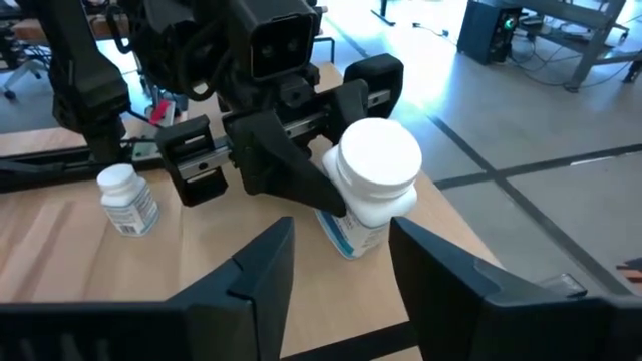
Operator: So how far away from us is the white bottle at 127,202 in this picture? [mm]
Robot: About 378 millimeters.
